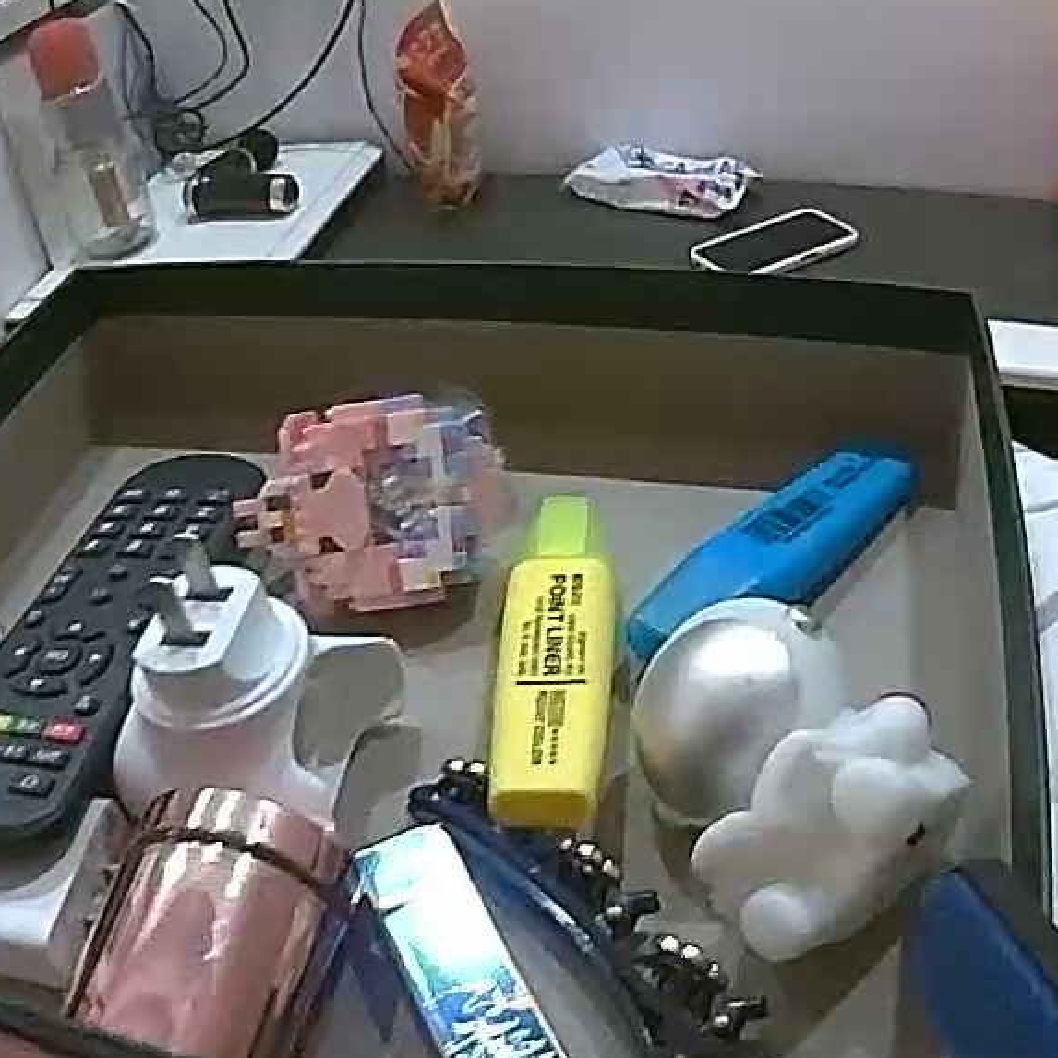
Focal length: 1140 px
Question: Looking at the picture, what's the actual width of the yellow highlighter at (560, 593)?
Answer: 2.6cm

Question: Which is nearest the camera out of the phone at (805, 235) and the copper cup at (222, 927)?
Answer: the copper cup

